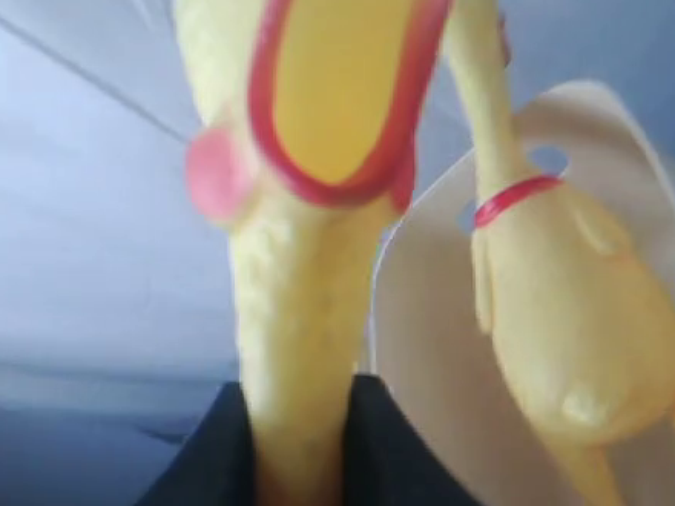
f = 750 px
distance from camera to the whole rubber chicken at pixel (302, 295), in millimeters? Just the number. 88
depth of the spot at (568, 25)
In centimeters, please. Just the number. 56.6
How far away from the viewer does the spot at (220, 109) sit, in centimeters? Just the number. 8.8
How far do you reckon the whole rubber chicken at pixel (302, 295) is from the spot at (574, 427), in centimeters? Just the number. 28.6
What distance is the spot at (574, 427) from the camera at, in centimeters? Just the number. 34.3
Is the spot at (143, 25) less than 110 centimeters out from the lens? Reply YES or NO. YES
